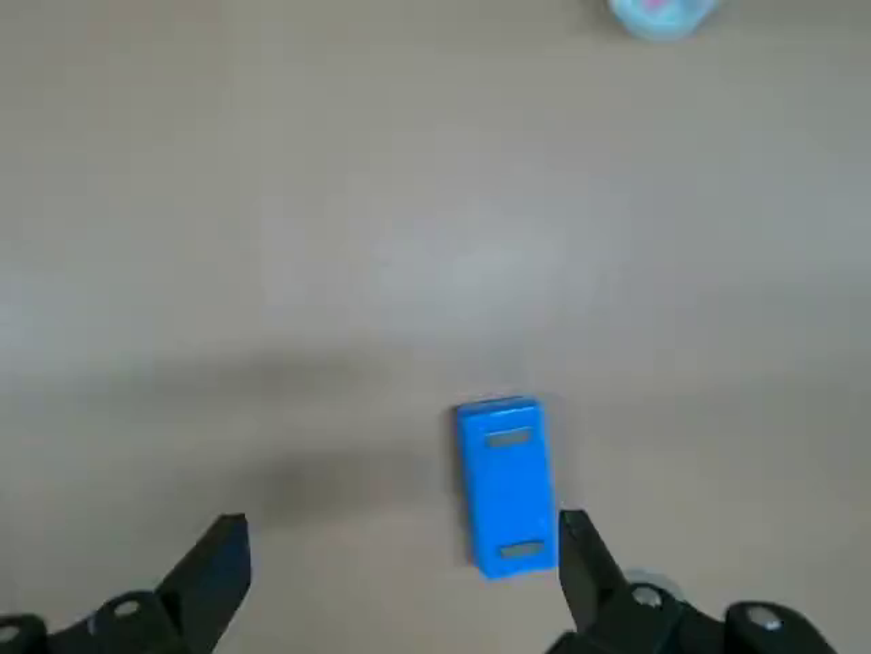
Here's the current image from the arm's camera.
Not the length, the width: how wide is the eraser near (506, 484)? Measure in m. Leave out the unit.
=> 0.059
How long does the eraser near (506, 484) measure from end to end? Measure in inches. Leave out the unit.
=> 4.5
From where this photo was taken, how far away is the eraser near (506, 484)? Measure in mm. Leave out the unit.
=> 339
